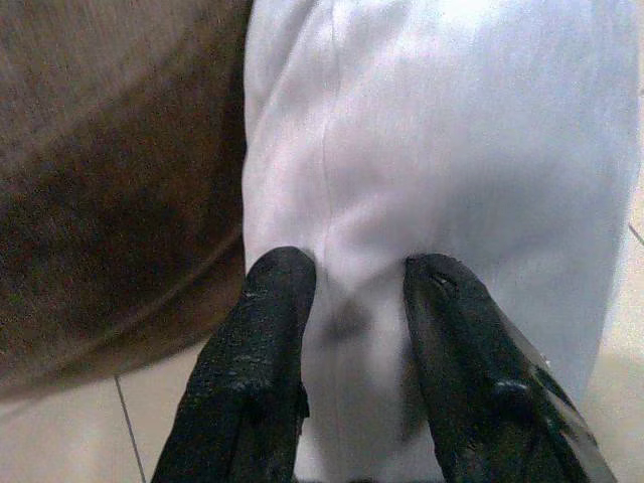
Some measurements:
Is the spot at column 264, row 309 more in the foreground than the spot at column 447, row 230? Yes
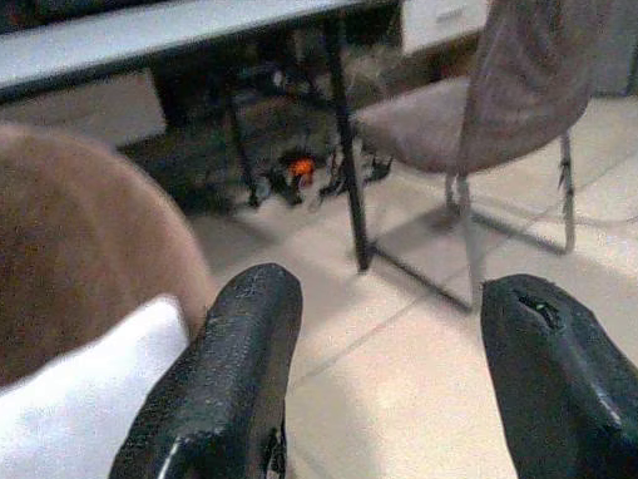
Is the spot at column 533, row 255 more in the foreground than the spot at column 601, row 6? No
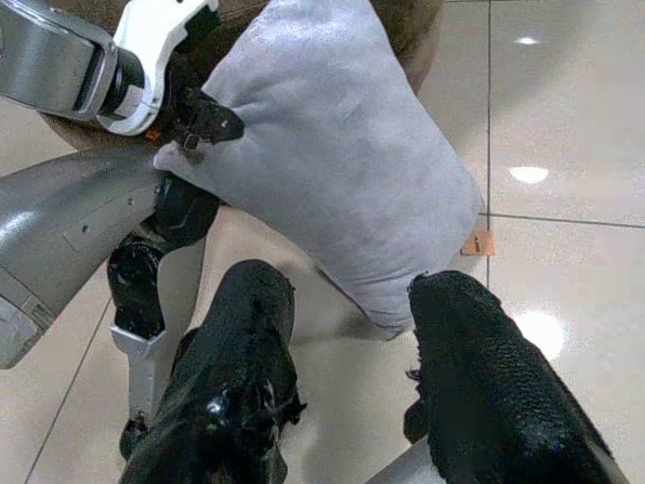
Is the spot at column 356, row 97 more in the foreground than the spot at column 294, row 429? Yes
